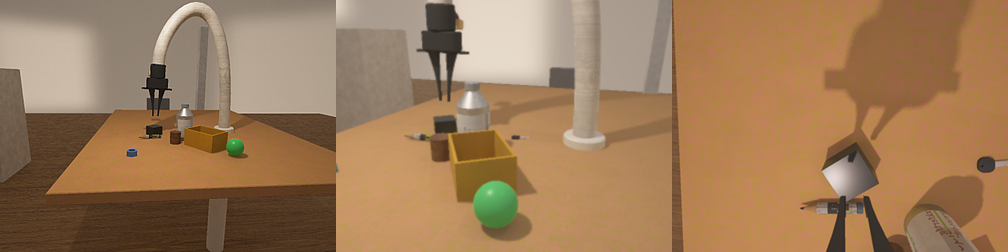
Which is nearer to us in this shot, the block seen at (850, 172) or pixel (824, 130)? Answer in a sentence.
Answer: From the camera's viewpoint, the closer of the block seen at (850, 172) and pixel (824, 130) is the block seen at (850, 172).
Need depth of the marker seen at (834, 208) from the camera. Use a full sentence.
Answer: The distance from the camera to the marker seen at (834, 208) comes out to 0.252 metres.
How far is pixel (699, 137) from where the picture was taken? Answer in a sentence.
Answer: In this image, the depth of pixel (699, 137) is roughly 0.264 metres.
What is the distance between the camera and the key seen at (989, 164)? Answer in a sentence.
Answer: The camera depth at the key seen at (989, 164) is 0.239 metres.
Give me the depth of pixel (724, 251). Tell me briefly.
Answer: From the lens, pixel (724, 251) is about 0.292 metres away.
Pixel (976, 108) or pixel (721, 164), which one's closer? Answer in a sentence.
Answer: Comparing pixel (721, 164) with pixel (976, 108), the nearer to the camera is pixel (976, 108).
